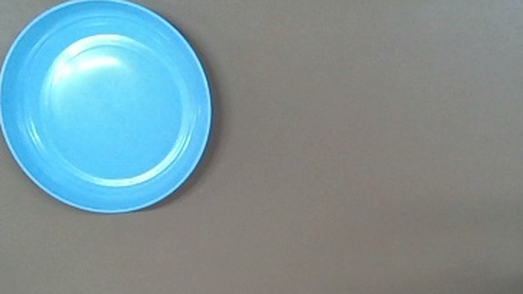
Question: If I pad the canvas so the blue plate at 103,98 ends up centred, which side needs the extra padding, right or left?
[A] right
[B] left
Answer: B

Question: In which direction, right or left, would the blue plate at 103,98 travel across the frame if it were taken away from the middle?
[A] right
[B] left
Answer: B

